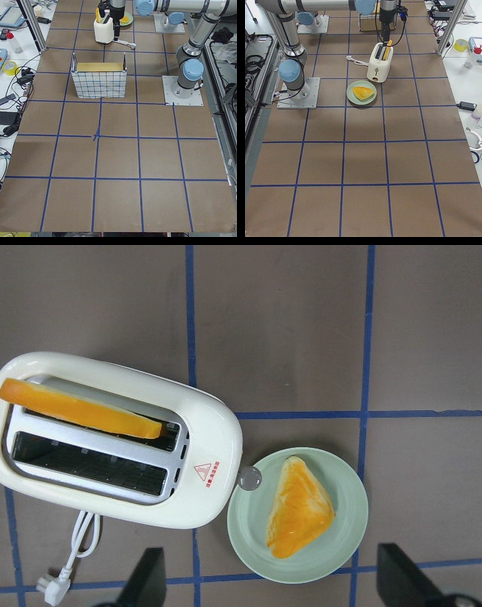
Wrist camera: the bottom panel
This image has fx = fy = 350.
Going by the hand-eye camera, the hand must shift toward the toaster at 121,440 up.
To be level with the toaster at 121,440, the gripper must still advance 0.15 m.
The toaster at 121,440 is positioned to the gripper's left.
